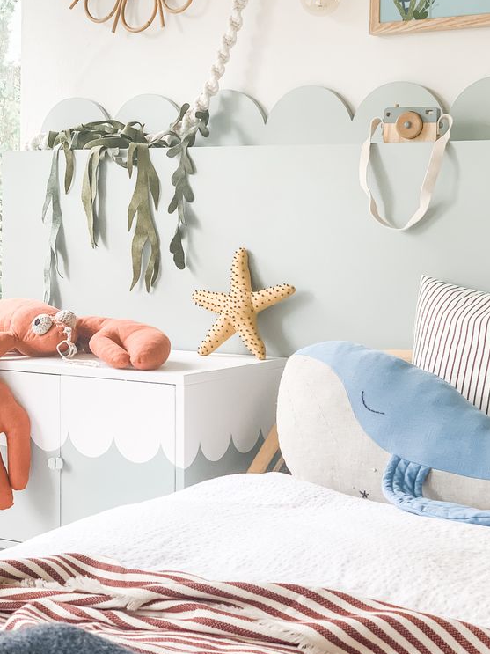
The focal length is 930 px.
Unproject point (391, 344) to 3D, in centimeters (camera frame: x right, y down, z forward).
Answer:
(32, 4, 203)

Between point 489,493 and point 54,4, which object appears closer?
point 489,493

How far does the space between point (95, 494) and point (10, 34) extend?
1603 millimetres

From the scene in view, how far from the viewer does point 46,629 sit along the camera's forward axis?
718 mm

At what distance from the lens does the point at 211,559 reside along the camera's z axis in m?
1.12

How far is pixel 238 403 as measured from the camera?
1977 millimetres

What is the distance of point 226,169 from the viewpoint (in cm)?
220

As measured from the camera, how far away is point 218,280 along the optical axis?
224 centimetres

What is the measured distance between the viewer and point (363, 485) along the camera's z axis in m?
1.54

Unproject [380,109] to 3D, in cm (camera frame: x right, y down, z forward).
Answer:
(31, -50, 212)

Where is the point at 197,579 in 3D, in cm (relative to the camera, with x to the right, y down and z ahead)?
(-5, 27, 98)

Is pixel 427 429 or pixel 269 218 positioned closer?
pixel 427 429

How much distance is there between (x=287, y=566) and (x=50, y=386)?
1.00 metres

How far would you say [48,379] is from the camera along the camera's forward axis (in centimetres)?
197

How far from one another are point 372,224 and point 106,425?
0.72m

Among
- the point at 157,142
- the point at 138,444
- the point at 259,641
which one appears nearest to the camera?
the point at 259,641

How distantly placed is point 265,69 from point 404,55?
354 millimetres

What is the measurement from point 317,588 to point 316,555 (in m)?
0.14

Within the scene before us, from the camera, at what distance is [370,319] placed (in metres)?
2.05

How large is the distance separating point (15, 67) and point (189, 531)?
2035 millimetres

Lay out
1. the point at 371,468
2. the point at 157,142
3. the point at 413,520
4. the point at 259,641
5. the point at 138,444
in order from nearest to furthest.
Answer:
the point at 259,641
the point at 413,520
the point at 371,468
the point at 138,444
the point at 157,142

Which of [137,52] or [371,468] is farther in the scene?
[137,52]

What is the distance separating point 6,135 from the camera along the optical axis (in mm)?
2856
